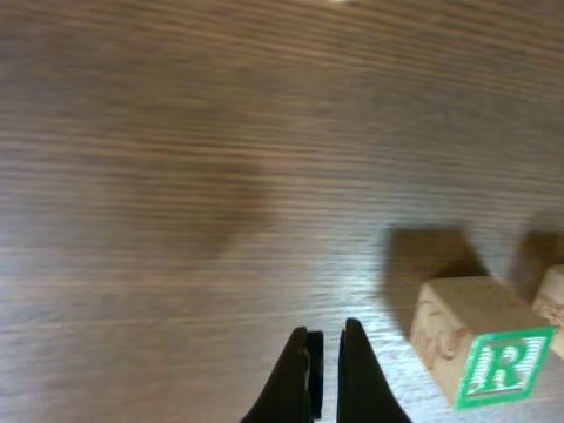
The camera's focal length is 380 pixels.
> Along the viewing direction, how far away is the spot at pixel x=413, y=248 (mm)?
128mm
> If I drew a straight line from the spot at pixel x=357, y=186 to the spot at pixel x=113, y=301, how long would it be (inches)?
3in
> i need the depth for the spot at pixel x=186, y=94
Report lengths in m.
0.10m
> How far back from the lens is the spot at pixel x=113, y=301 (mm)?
116mm
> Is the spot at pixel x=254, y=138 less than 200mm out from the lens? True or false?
true
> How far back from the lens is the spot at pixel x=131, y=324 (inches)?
5in
